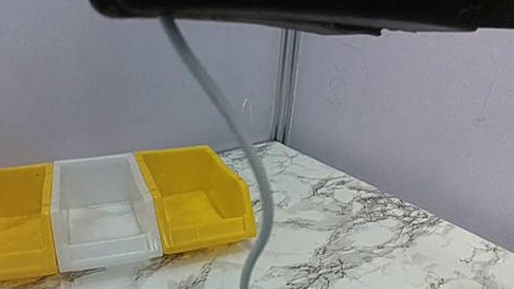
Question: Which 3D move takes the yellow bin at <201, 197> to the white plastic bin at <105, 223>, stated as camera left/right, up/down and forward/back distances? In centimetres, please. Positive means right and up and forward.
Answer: (-12.6, -2.8, -9.4)

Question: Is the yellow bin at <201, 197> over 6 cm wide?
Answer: yes

